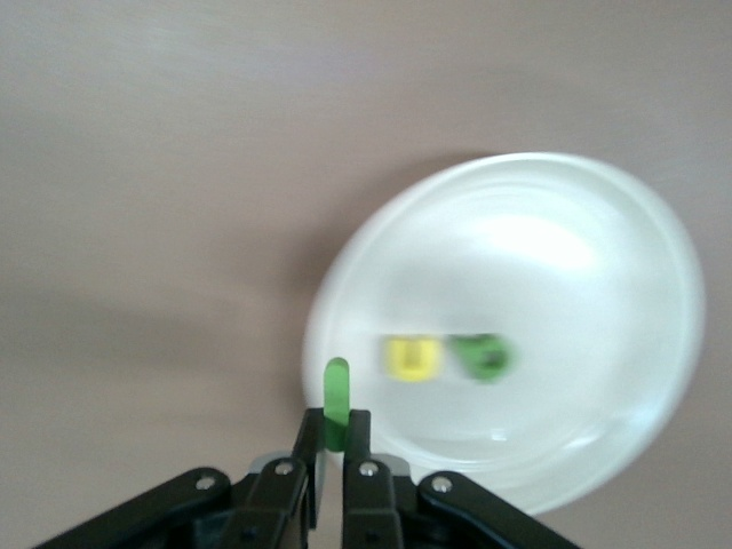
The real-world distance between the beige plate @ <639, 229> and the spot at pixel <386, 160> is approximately 13.0 centimeters.
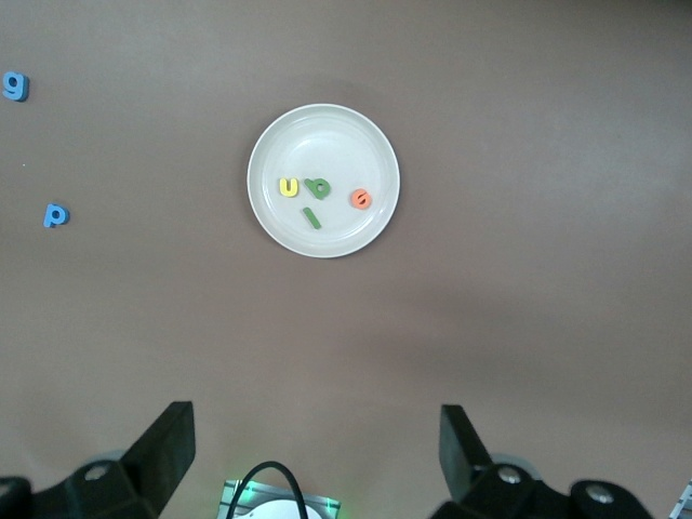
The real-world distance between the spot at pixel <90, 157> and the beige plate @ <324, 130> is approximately 31.4 centimeters.
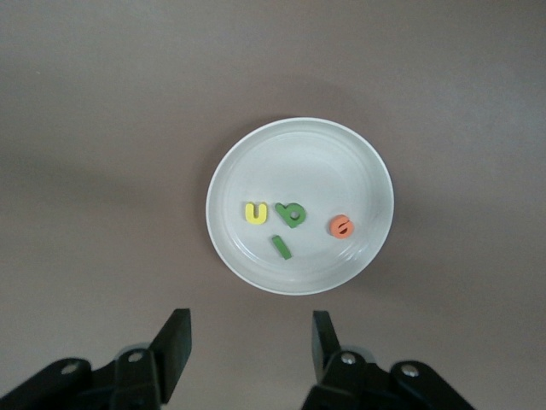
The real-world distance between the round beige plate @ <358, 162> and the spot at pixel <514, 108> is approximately 17.5 centimeters.
